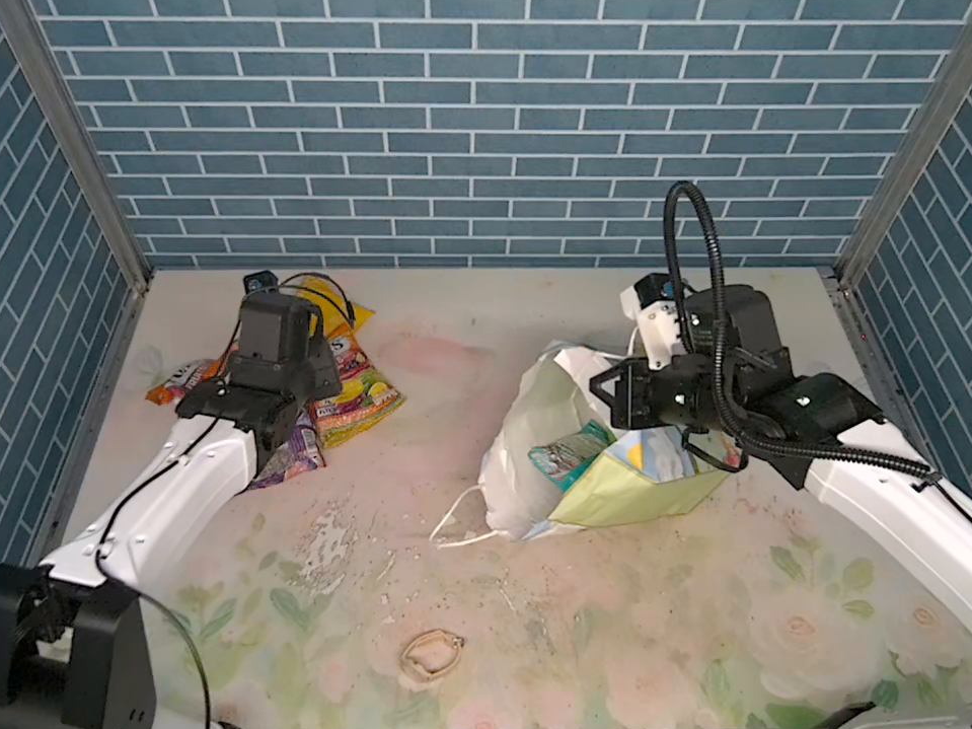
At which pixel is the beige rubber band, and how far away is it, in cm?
(416, 673), 82.0 cm
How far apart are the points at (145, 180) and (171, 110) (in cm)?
14.4
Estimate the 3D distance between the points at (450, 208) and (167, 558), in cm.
78.8
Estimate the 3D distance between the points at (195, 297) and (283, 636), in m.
0.61
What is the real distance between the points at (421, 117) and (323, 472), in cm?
51.5
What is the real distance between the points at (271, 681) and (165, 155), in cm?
75.1
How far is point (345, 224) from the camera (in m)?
1.22
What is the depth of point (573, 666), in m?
0.84
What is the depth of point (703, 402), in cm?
65.0
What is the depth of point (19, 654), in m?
0.47
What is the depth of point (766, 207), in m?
1.18
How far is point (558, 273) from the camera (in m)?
1.26
